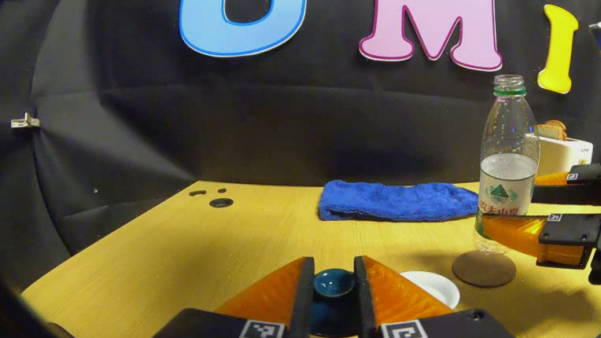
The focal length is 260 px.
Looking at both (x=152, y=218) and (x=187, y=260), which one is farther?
(x=152, y=218)

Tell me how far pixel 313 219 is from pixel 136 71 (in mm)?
578

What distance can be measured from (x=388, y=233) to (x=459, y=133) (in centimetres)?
32.7

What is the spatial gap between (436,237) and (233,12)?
0.62 metres

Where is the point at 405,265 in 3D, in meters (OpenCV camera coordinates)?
(0.142, 0.159, 0.315)

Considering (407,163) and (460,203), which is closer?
(460,203)

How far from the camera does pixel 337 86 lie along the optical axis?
496 mm

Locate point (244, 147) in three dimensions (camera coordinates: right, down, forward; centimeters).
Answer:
(-13.7, -5.7, 60.4)

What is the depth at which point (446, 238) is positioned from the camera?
36.6cm

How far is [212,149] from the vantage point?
618 mm

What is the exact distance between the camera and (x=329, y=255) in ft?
1.19

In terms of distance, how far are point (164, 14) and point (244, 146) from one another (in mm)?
422

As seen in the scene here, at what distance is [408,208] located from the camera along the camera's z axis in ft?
1.55

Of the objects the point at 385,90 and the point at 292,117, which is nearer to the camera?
the point at 385,90

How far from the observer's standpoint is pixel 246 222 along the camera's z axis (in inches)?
18.79

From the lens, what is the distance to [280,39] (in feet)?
1.46

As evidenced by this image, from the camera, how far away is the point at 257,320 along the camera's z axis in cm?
8.2

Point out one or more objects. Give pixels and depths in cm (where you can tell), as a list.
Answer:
- wooden table (202, 241): 39.8 cm
- water bottle (507, 159)
- white teacup (434, 286)
- dark teal teacup lid (333, 284): 12.4 cm
- round brown coaster (484, 268): 24.8 cm
- blue cloth (395, 200): 51.9 cm
